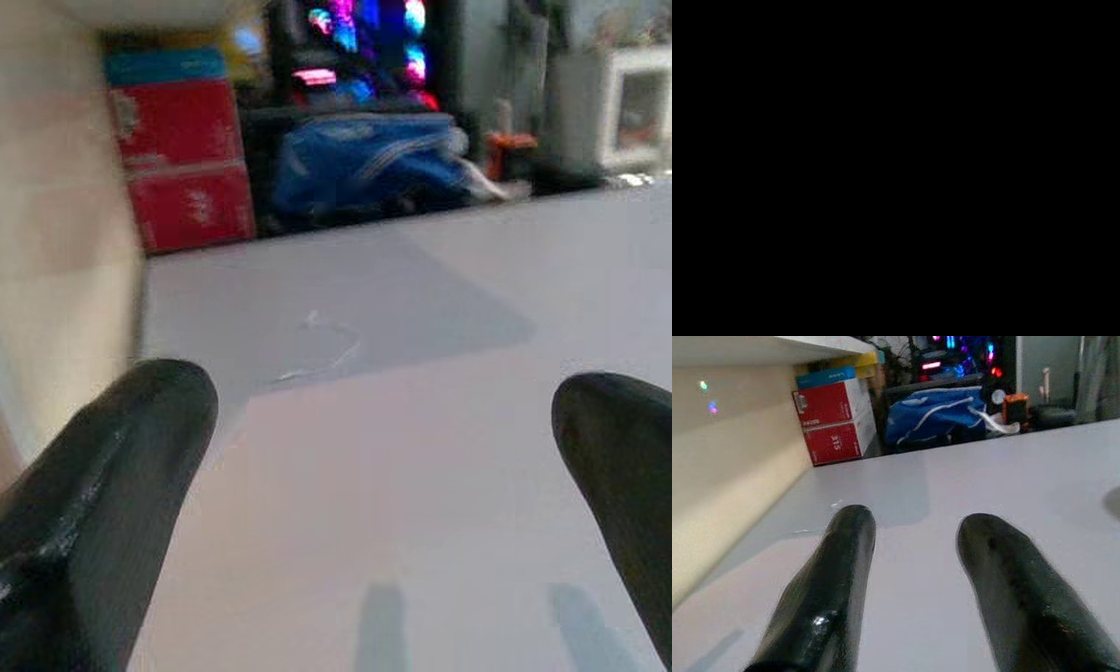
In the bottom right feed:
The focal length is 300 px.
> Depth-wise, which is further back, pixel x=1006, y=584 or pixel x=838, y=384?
Pixel x=838, y=384 is further.
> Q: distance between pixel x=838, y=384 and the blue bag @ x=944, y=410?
My estimate is 29.7 cm.
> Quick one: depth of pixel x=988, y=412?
Around 106.2 cm.
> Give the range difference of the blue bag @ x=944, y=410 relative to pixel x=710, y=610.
47.2 cm, approximately.
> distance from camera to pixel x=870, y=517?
9.8 cm or so.
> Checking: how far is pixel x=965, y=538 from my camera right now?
9.3 cm or so.
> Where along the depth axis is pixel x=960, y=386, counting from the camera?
Pixel x=960, y=386 sits about 108.2 cm away.
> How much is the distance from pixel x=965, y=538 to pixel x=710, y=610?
~37.3 cm
